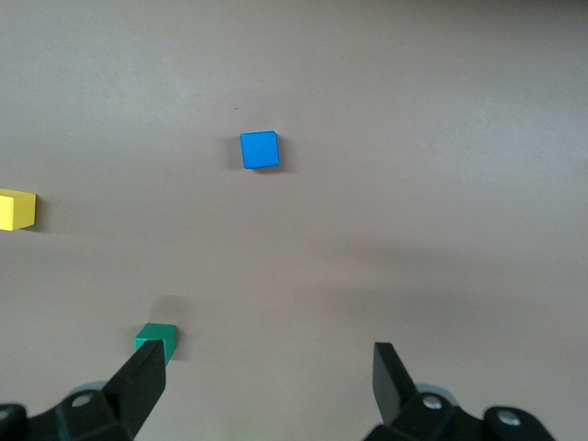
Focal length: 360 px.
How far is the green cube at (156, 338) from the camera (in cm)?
57.4
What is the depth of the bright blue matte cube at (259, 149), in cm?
51.0
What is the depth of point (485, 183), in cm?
57.7
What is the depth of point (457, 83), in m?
0.544
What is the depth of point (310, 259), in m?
0.589
